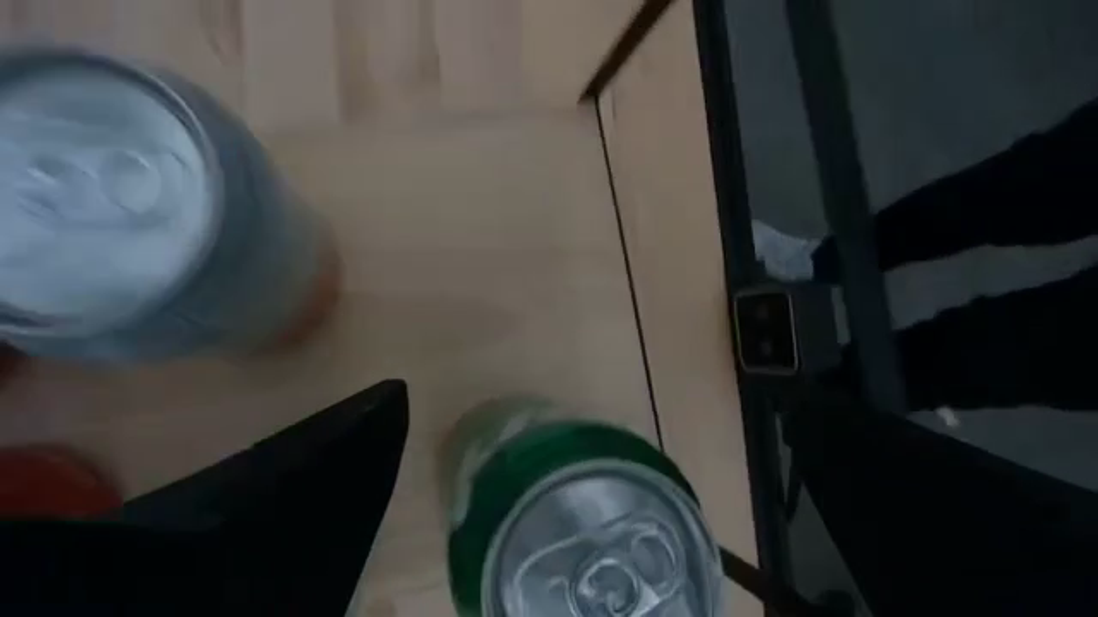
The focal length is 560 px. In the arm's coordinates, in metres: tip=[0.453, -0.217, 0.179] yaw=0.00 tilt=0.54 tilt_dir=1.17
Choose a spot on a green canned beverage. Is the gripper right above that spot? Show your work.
Green canned beverage: pixel (580, 539)
Spot straight below the gripper: (506, 402)
Gap right in the image ≈ -0.002 m
Gap up in the image ≈ -0.026 m
Image right, in the arm's axes = (cos(yaw), sin(yaw)) = (cos(0.00), sin(0.00)) = (1.000, 0.000)
Image up, in the arm's axes = (-sin(yaw), cos(yaw)) = (0.000, 1.000)
Move = gap right × image right + gap up × image up = -0.002 × (1.000, 0.000) + (-0.026) × (0.000, 1.000) = (-0.002, -0.026) m
Target = tip + move = (0.453, -0.217) + (-0.002, -0.026) = (0.451, -0.243) m
Length of the move = √((-0.002)² + (-0.026)²) = 0.026 m
Lined up (within 0.02 m)? 0.026 ≥ 0.02, so no
